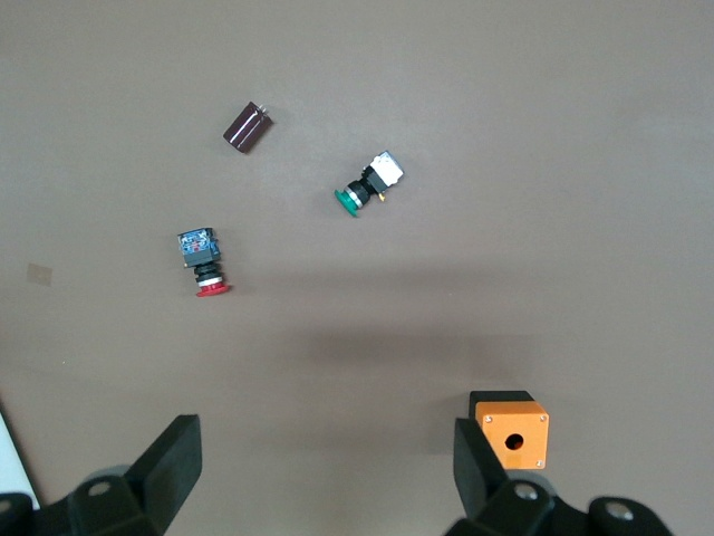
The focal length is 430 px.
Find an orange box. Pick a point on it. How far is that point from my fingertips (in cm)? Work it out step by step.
Where the fingertips would meet: pixel (331, 427), depth: about 16.4 cm
Orange box: pixel (514, 427), depth: about 50.5 cm
Ahead = object depth - fingertip depth = 50.5 - 16.4 = 34.1 cm
Right of the fingertips: about 19.3 cm
Down from the fingertips: about 12.5 cm
Distance = sqrt(ahead^2 + right^2 + down^2) = sqrt(34.1^2 + 19.3^2 + 12.5^2) = 41.1 cm
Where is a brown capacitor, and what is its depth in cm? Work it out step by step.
Position in the image: (253, 122)
Edge pixels: (233, 145), (264, 108)
Span in pixels = sqrt((264 - 233)^2 + (145 - 108)^2) = 48 px
Real span: about 5.4 cm
Depth = focal length * real span / span in pixels = 430 * 5.4 / 48 = 48.4 cm
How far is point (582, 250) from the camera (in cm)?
52.8
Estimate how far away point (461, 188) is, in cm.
51.5
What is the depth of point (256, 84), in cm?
49.5
